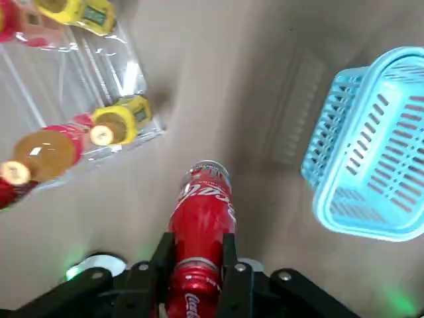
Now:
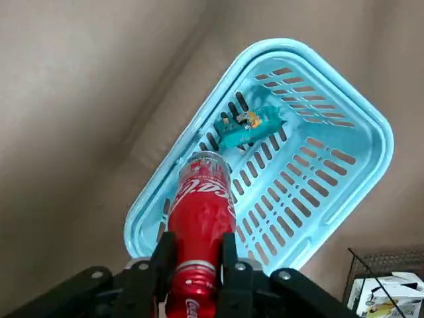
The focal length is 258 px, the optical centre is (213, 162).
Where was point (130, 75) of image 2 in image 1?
[274, 105]
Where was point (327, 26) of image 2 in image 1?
out of view
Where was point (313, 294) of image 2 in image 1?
on the gripper
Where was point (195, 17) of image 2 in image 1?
[309, 44]
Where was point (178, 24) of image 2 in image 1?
[298, 55]
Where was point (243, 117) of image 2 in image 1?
hidden
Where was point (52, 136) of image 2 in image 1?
[232, 167]
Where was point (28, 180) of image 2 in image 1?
hidden
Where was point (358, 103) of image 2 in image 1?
out of view
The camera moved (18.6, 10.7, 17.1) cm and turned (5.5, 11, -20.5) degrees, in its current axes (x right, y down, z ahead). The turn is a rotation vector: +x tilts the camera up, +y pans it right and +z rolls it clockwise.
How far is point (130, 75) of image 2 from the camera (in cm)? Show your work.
Match in image 1: (274, 105)
Lens distortion: small
Without the rotation = (274, 105) rotated by (-5.5, -11, 20.5) degrees = (235, 147)
Disparity in x = 235 - 130 = 105 px
Pixels from centre = 235 - 213 = 22 px
Depth = (focal length * move right - pixels from centre * move ahead) / disparity = (258 * 18.6 - 22 * 17.1) / 105 = (4798.8 - 376.2) / 105 = 4422.6 / 105 = 42.1 cm
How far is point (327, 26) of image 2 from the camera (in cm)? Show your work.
Match in image 1: out of view, so can't triangulate
Depth: about 43.2 cm
